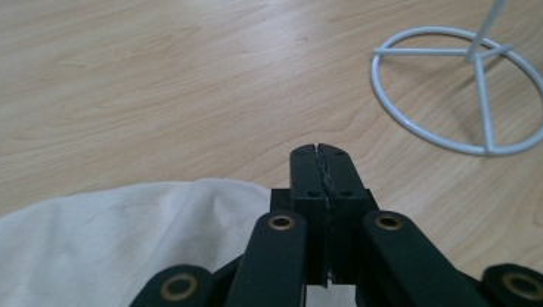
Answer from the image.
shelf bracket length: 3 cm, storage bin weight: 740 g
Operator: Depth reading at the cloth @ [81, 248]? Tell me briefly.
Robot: 17.1 cm from the camera.
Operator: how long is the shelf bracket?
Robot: 3 cm
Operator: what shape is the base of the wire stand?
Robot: a circle with spokes
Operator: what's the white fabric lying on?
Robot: a wood-grain surface
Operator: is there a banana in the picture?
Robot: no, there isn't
